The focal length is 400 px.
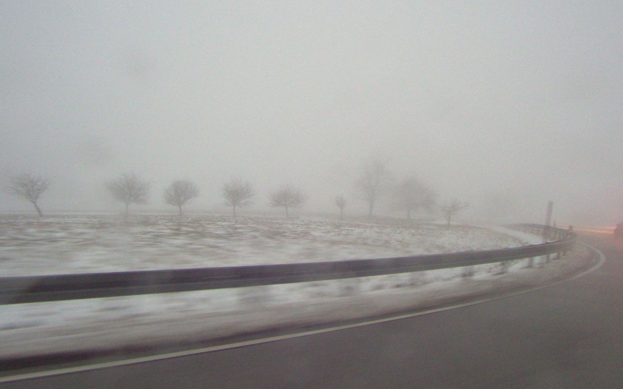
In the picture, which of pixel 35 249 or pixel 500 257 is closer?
pixel 500 257

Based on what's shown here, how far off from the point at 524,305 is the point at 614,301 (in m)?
2.14

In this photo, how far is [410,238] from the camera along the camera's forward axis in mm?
24445

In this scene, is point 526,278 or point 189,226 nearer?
point 526,278

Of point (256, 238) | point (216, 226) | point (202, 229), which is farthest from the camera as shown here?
point (216, 226)

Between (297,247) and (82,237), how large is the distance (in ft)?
26.8

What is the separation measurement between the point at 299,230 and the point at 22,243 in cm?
1582

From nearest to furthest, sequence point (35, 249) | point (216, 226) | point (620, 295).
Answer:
point (620, 295) → point (35, 249) → point (216, 226)

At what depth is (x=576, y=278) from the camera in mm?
10644

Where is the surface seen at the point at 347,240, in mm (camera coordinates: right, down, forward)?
(1829, 2290, 20212)

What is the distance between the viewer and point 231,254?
42.4 ft

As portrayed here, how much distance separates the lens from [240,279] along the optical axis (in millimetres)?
5831

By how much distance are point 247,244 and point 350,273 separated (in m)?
9.97

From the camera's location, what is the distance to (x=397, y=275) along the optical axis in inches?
476

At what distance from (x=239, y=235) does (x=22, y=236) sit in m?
9.18

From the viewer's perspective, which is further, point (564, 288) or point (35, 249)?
point (35, 249)

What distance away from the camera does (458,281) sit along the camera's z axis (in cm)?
888

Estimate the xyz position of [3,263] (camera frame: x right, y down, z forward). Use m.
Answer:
(-7.26, 1.57, 9.10)

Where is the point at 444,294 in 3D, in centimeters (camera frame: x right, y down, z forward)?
(257, 187, 766)

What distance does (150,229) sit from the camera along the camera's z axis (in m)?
21.7

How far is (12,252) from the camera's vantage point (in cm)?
1049

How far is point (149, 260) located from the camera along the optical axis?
34.9 feet

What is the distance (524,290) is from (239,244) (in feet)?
34.7
